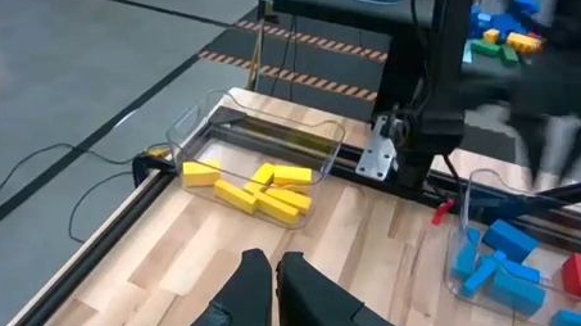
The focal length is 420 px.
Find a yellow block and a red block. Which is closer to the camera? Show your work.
Yellow block: pixel (228, 193), depth ≈ 67.1 cm
Red block: pixel (576, 280), depth ≈ 55.4 cm
Compare the depths: 55.4 < 67.1
Answer: red block
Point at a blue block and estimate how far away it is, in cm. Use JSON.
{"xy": [571, 322], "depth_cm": 51.5}
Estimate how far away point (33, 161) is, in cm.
208.2
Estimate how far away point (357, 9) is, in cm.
92.3
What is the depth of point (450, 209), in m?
0.67
